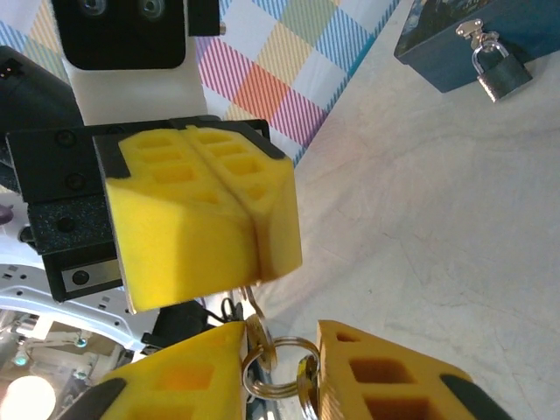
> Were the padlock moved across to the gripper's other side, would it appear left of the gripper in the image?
yes
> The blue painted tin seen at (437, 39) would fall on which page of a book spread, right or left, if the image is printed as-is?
right
